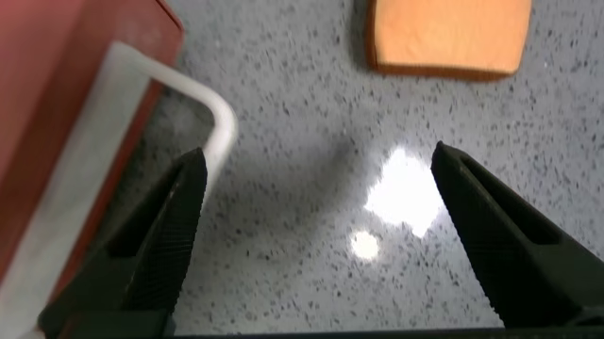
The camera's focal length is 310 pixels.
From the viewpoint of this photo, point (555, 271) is 6.9 cm away.
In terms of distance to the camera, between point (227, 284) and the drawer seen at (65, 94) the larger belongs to point (227, 284).
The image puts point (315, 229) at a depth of 18.1 cm.
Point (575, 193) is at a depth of 18.7 cm.
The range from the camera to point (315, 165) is 17.9 cm.
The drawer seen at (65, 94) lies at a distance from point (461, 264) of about 21.8 cm.
